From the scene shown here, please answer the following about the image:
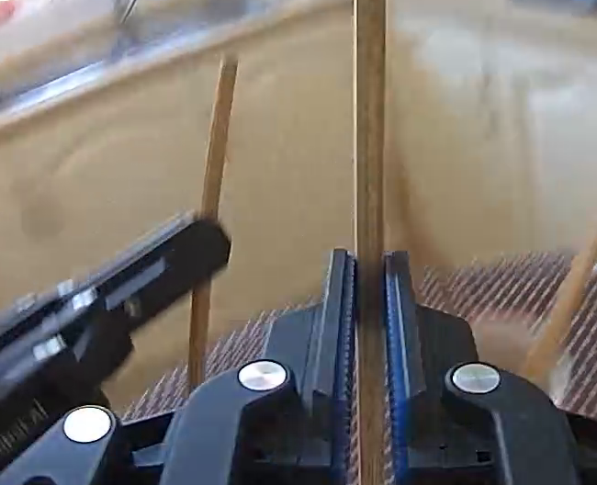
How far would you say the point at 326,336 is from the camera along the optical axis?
0.311 ft

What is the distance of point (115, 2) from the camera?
135.6cm

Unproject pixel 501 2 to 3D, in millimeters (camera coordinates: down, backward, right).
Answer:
(-384, -819, 329)

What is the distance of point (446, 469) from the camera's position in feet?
0.228

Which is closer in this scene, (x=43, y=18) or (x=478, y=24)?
(x=478, y=24)

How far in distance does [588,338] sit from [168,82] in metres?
0.952

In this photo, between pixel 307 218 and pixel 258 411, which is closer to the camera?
pixel 258 411

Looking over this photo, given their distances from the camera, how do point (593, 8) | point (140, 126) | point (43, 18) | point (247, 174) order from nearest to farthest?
point (593, 8) < point (140, 126) < point (247, 174) < point (43, 18)

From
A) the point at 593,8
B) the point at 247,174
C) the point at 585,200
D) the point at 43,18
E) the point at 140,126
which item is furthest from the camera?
the point at 43,18

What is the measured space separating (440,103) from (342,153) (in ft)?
0.957

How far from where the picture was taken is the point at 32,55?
4.745 feet

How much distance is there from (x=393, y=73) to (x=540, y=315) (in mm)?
942

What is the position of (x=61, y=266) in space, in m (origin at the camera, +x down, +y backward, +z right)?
(0.072, -1.182, -0.522)

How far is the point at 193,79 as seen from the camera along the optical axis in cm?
111.0

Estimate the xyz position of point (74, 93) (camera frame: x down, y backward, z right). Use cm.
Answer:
(-27.4, -103.3, -44.8)

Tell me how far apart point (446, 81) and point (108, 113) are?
0.676 metres

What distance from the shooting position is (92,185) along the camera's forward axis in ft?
3.697

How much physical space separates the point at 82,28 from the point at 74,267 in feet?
2.370

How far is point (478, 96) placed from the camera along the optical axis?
3.192ft

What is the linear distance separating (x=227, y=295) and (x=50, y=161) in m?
0.534

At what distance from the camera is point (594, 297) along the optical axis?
1.284 feet

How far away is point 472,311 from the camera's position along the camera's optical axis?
0.425 m

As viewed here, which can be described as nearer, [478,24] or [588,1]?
[588,1]
